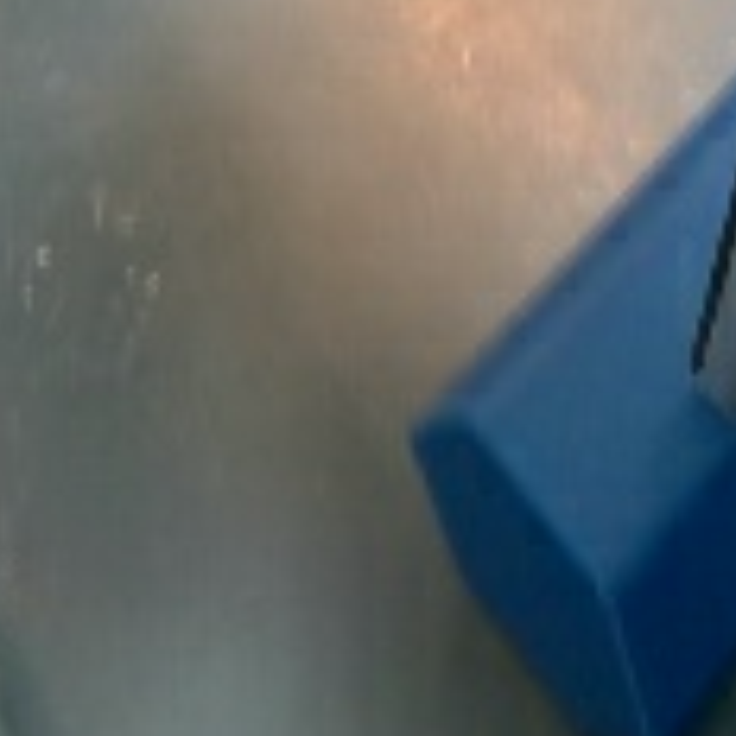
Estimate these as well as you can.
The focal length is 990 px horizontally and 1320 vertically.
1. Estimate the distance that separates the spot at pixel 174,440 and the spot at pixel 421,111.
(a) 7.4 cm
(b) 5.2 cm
(a) 7.4 cm
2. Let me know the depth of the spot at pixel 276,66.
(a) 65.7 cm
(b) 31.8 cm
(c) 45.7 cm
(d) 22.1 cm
(d) 22.1 cm
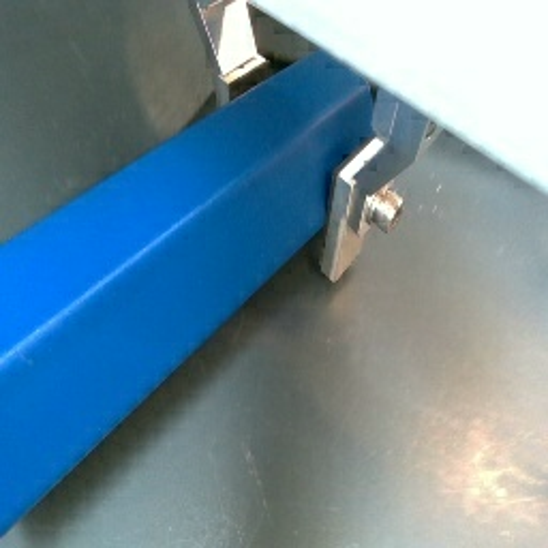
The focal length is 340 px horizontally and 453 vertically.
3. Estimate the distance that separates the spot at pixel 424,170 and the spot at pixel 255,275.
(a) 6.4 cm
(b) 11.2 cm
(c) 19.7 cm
(b) 11.2 cm
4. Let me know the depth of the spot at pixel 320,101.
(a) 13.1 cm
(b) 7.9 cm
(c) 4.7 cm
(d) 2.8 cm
(a) 13.1 cm
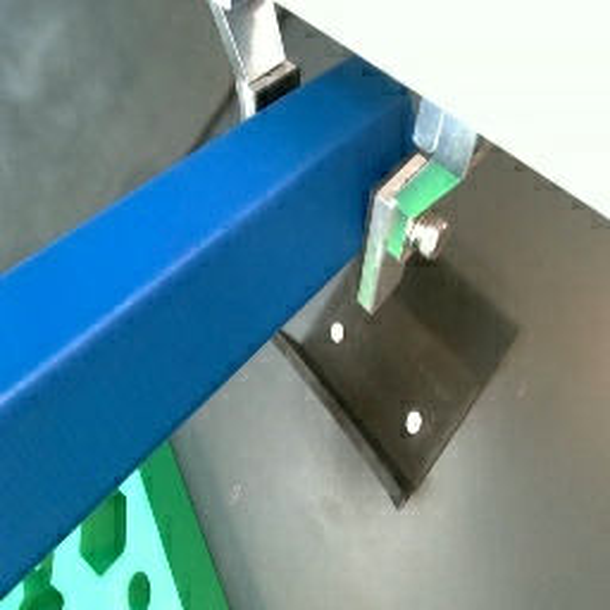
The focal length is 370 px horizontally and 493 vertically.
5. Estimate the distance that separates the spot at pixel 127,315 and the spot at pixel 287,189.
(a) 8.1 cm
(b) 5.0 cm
(b) 5.0 cm
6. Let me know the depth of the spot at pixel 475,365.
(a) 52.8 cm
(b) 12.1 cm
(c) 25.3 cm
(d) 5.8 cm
(c) 25.3 cm
